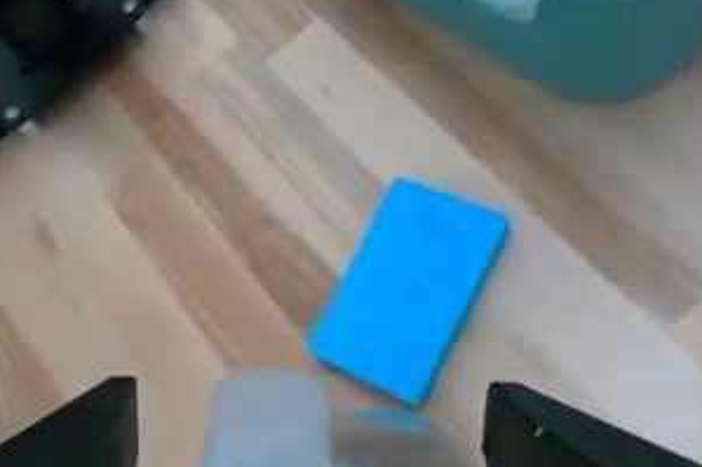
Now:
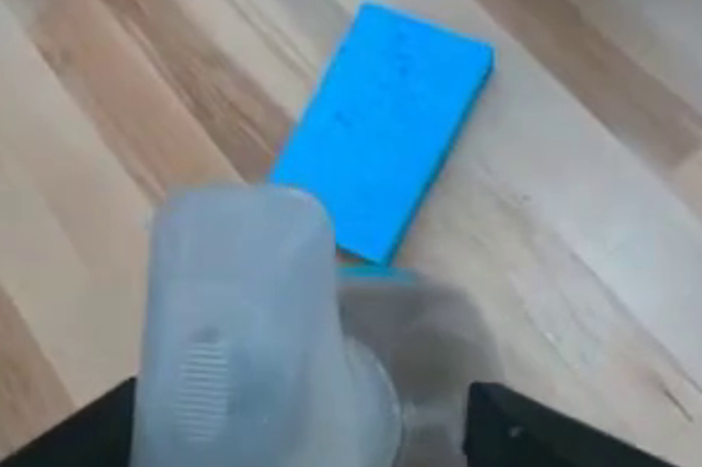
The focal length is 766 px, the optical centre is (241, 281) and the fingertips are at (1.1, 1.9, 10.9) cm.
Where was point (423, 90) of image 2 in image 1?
[447, 251]
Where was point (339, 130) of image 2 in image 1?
[375, 286]
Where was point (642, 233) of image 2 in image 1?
[647, 376]
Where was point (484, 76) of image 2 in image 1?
[502, 240]
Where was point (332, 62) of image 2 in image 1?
[369, 226]
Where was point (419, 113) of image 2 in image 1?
[444, 272]
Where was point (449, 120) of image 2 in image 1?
[471, 279]
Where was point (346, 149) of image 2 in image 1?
[382, 303]
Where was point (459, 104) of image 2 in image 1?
[479, 265]
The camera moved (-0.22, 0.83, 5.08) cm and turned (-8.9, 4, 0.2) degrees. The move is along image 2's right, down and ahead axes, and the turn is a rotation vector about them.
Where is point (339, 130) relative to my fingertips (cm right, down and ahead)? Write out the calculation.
In image 1: (375, 286)
Lens distortion: small
Corrected for the turn = (375, 286) rotated by (8.9, -4, -0.2) degrees = (321, 166)
Disparity in y = 166 - 130 = 36 px
Pixels from centre = 166 - 281 = -115 px
Depth = (focal length · move down - pixels from centre · move ahead) / disparity = (766 · 0.83 - (-115) · 5.08) / 36 = (635.78 - (-584.2)) / 36 = 1219.98 / 36 = 33.9 cm
Right of the camera = (x - centre x) · depth / focal length = (339 - 241) · 33.9 / 766 = 4.3 cm
Down from the camera = (y - centre y) · depth / focal length = (130 - 281) · 33.9 / 766 = -6.7 cm
From the fingertips = (right, down, depth) - fingertips = (4.3, -6.7, 33.9) - (1.1, 1.9, 10.9) = (3.2, -8.6, 23.0) cm
Between the fingers? no
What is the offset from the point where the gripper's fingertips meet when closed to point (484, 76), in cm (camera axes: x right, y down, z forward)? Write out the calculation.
In image 1: (502, 240)
Lens distortion: small
Corrected for the turn = (502, 240) rotated by (8.9, -4, -0.2) degrees = (448, 120)
Disparity in y = 120 - 76 = 44 px
Pixels from centre = 120 - 281 = -161 px
Depth = (focal length · move down - pixels from centre · move ahead) / disparity = (766 · 0.83 - (-161) · 5.08) / 44 = (635.78 - (-817.88)) / 44 = 1453.66 / 44 = 33.0 cm
Right of the camera = (x - centre x) · depth / focal length = (484 - 241) · 33.0 / 766 = 10.5 cm
Down from the camera = (y - centre y) · depth / focal length = (76 - 281) · 33.0 / 766 = -8.8 cm
From the fingertips = (right, down, depth) - fingertips = (10.5, -8.8, 33.0) - (1.1, 1.9, 10.9) = (9.4, -10.7, 22.1) cm
Between the fingers? no
